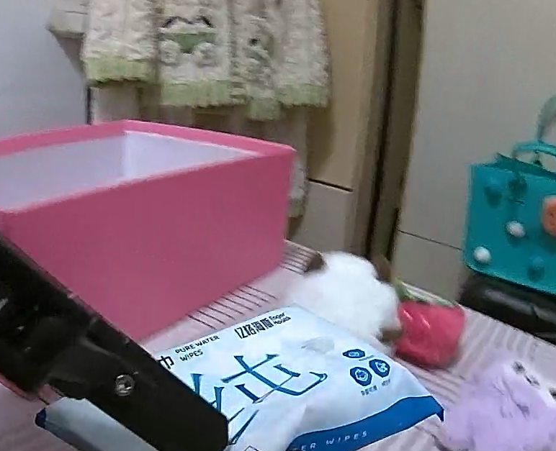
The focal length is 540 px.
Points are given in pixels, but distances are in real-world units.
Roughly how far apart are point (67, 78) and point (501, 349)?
1.447 meters

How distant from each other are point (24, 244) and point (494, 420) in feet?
0.808

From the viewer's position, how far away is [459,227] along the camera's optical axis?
3.532 ft

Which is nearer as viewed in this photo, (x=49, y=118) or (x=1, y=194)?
(x=1, y=194)

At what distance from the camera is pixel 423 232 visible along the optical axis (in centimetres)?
111.9

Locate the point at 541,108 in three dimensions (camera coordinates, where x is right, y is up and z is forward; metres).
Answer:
(0.513, 0.247, 0.941)

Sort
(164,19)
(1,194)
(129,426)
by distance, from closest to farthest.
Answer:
1. (129,426)
2. (1,194)
3. (164,19)

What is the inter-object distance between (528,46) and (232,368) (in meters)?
1.000

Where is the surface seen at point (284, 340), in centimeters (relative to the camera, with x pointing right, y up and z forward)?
(0.3, -4.0, 18.6)

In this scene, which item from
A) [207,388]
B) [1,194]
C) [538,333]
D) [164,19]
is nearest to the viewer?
[207,388]

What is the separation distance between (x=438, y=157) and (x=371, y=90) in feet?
0.898

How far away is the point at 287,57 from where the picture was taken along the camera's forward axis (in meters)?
1.158

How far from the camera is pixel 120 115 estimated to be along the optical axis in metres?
1.008

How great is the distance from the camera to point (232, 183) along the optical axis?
376mm

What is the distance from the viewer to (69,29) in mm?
1336

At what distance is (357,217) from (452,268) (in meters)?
0.320

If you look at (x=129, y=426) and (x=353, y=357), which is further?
(x=353, y=357)

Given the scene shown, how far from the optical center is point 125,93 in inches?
38.98

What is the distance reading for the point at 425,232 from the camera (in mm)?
1120

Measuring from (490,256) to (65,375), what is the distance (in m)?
0.897

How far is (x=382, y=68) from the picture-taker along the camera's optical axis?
49.25 inches

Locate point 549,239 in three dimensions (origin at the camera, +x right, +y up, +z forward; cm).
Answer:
(45.9, -0.2, 82.5)

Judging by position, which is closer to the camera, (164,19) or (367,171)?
(164,19)
